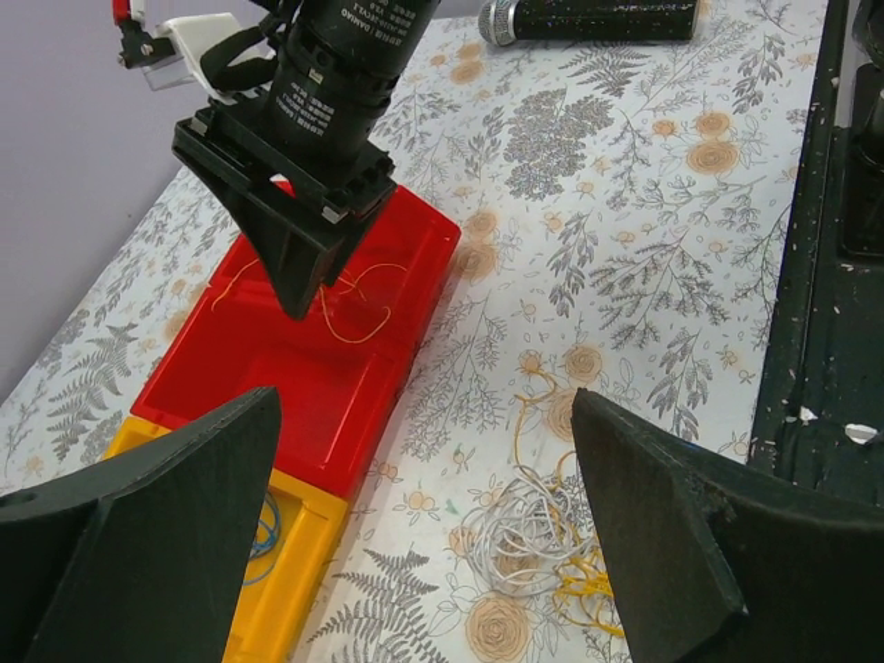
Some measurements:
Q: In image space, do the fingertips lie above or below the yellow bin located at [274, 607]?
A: above
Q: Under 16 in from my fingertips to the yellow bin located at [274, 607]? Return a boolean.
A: true
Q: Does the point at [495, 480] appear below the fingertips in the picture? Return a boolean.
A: true
